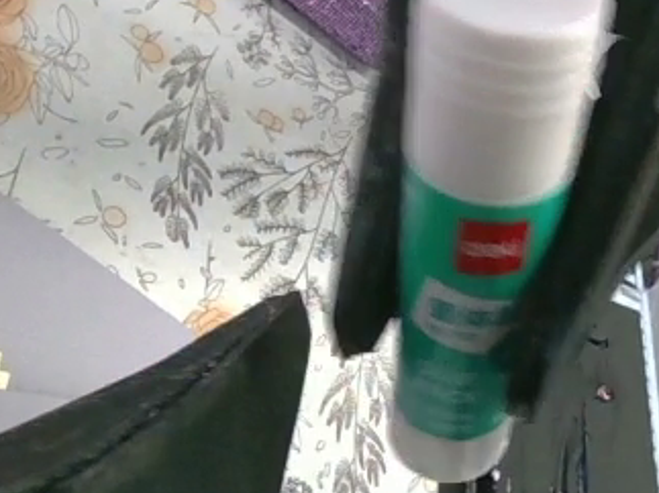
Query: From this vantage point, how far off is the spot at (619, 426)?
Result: It's about 47.6 centimeters away.
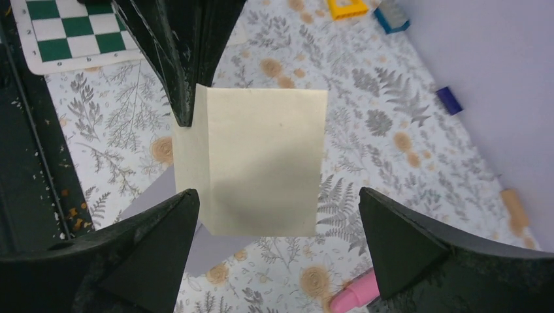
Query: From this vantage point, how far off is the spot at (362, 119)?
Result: It's about 53.5 centimeters away.
